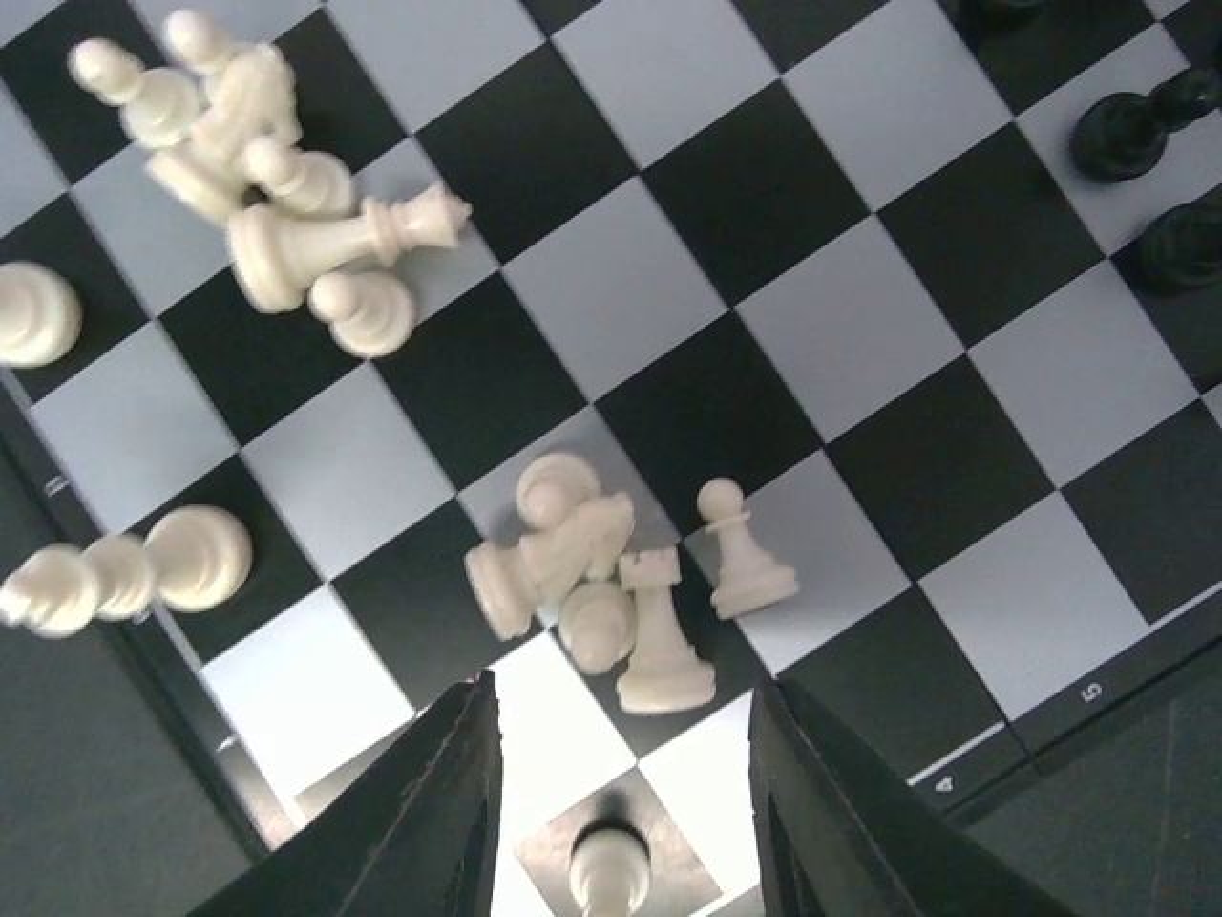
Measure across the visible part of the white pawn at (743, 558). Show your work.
True span ≈ 2.4 cm
Opposite edges: (715, 480), (760, 606)
Span in the image = √((760 - 715)² + (606 - 480)²) = 134 px
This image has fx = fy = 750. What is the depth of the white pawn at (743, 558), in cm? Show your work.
Depth = focal length × true span / span in the image = 750 × 2.4 / 134 = 13.4 cm
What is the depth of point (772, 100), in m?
0.141
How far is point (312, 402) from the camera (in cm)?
14.6
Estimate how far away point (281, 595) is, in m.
0.147
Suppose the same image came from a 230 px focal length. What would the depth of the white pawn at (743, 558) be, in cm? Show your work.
Depth = focal length × true span / span in the image = 230 × 2.4 / 134 = 4.1 cm
